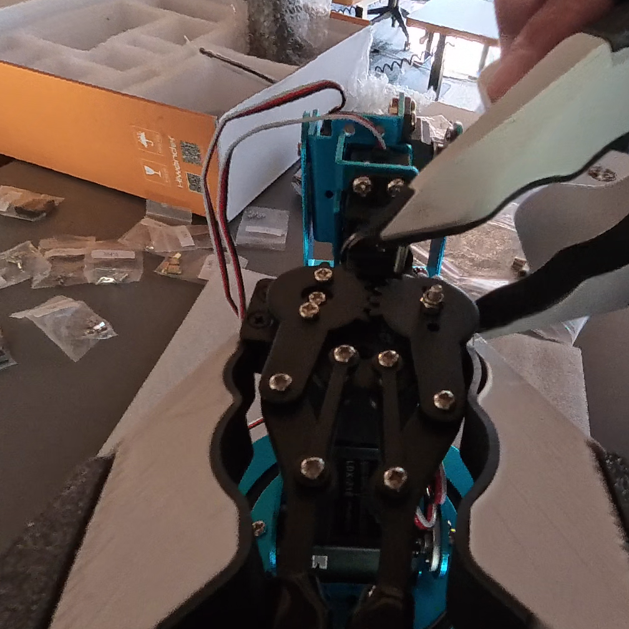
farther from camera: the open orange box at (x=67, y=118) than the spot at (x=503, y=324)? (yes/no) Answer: Yes
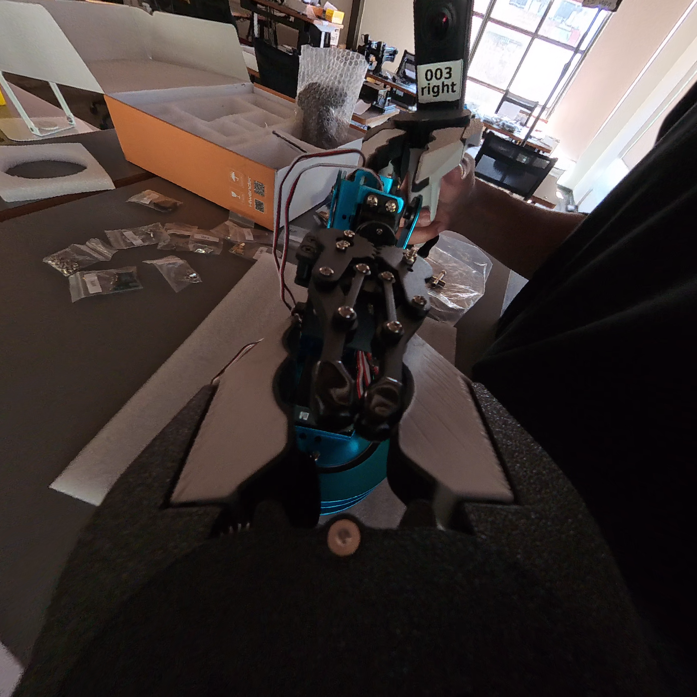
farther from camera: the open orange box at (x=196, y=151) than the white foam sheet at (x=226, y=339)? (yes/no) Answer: Yes
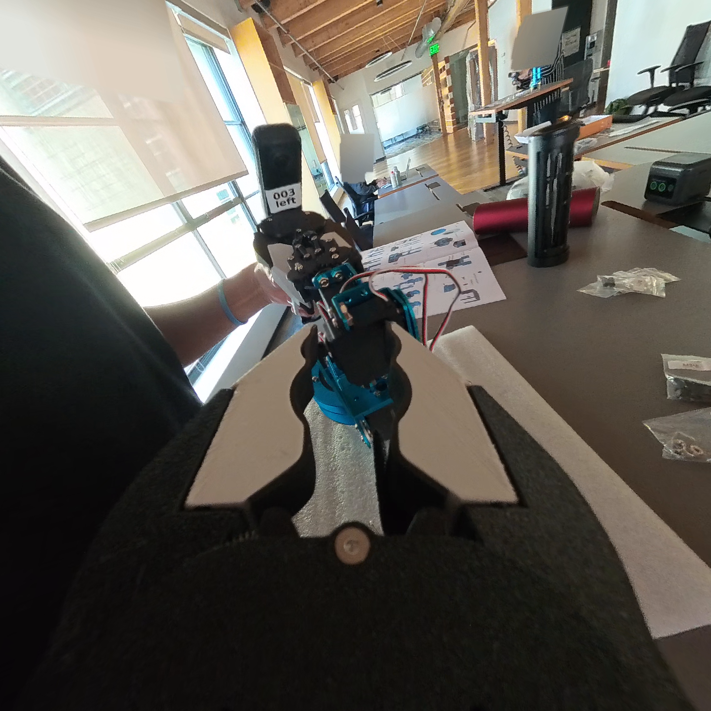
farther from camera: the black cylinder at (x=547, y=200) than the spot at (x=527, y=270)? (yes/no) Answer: No
